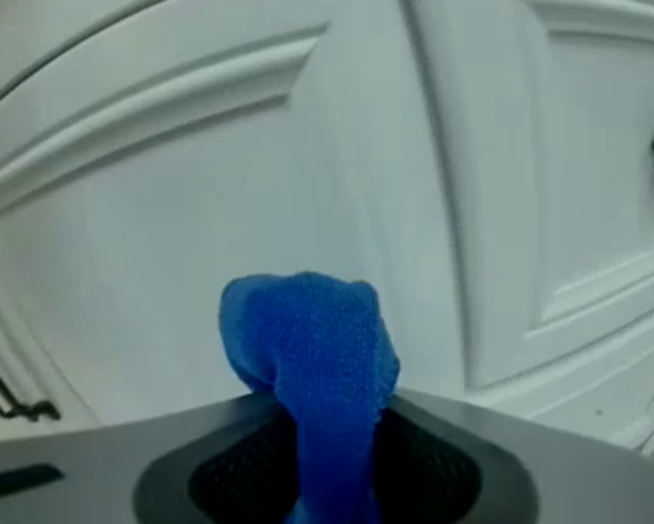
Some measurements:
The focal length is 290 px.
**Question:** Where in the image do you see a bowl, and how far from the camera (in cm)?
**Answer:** The camera can't see the bowl from here.

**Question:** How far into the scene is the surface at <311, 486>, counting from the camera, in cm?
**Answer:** 8 centimetres

